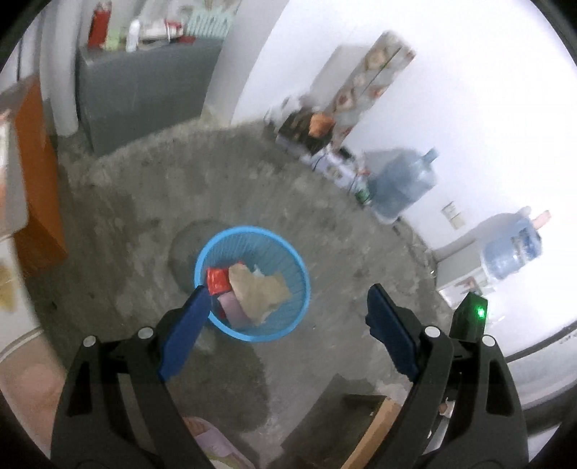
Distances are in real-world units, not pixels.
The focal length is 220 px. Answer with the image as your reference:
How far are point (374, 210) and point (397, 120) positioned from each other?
21.22 inches

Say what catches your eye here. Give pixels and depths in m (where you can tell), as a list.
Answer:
- red wrapper [217, 280]: 0.490 m
- grey cabinet [143, 90]: 0.540 m
- orange furniture [39, 174]
- crumpled tan paper [257, 289]: 0.518 m
- bare concrete floor [231, 191]: 0.811 m

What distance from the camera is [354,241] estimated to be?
98.3 centimetres

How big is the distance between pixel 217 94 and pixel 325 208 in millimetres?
785

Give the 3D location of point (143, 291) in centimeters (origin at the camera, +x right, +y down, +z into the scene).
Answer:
(-40.2, 16.9, 49.7)

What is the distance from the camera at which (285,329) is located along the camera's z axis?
0.420 m

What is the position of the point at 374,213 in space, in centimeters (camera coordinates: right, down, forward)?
(47.6, -9.0, 118.3)

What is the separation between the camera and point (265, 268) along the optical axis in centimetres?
57.1

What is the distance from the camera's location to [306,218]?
91.5 cm

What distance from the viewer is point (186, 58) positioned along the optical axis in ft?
1.867

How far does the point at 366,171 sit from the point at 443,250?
2.606 ft

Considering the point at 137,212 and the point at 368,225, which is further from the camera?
the point at 368,225

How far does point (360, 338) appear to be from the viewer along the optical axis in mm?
735

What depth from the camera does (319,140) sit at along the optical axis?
3.125 feet

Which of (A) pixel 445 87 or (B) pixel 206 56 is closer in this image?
(B) pixel 206 56

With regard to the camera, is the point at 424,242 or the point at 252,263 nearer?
the point at 252,263

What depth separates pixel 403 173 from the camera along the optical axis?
101.4 centimetres

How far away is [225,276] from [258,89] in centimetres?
90.3
